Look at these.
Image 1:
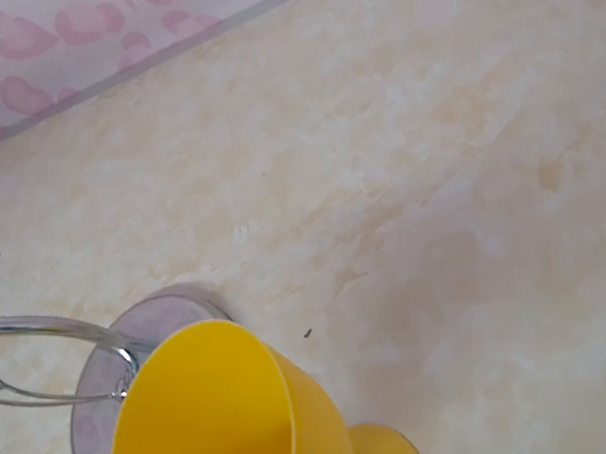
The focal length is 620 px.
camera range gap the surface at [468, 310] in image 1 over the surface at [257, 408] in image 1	3.2 inches
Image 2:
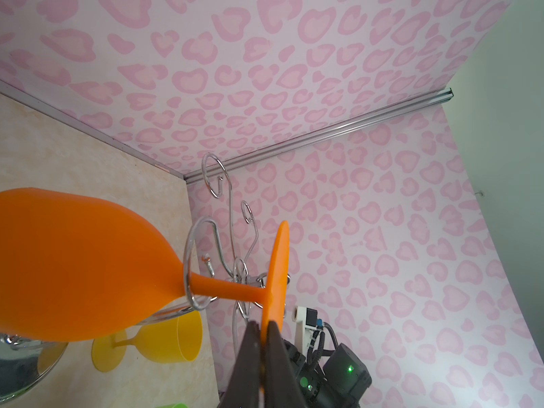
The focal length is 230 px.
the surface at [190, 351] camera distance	15.2 inches
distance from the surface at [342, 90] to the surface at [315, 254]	19.3 inches
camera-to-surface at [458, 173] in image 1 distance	16.2 inches
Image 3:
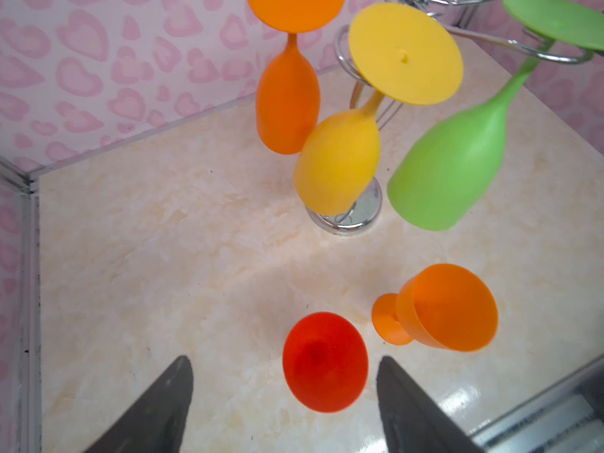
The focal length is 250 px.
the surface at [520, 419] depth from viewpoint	15.0 inches
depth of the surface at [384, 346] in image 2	29.0 inches
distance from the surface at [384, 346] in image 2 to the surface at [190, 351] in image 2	24.8 inches
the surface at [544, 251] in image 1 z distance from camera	14.4 inches
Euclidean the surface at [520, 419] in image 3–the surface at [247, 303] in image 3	16.7 inches
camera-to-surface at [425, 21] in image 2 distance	20.1 inches
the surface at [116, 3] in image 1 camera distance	23.6 inches
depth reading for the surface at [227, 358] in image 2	31.2 inches
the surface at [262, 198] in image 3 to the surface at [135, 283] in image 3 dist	10.8 inches
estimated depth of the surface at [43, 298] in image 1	21.7 inches
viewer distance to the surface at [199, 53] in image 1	23.3 inches
